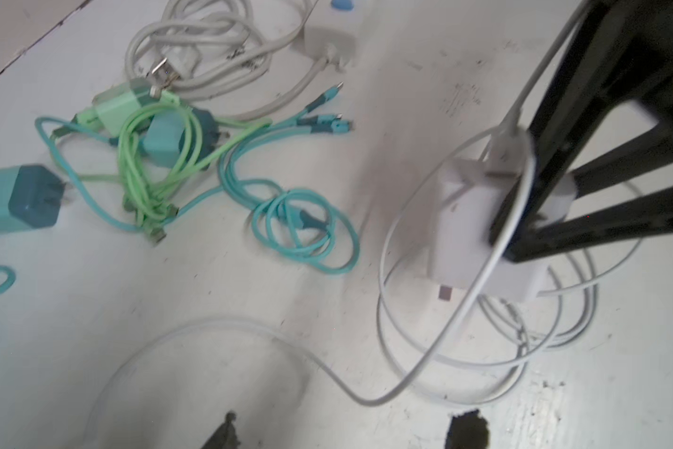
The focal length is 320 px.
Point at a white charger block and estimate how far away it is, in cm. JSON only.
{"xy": [338, 23], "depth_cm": 28.3}
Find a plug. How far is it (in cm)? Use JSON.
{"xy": [17, 194], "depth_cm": 23.0}
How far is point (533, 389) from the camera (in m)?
0.191
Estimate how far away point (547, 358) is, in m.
0.197
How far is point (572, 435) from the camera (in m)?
0.181
